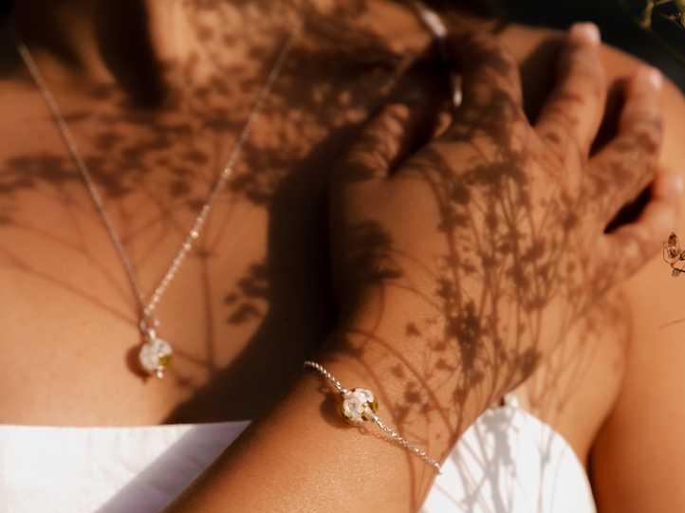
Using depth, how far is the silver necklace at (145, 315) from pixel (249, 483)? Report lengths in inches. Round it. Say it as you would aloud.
five inches
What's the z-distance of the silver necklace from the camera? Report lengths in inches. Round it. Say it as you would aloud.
twenty-two inches
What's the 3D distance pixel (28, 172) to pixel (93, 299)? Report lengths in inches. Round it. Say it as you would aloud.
three inches
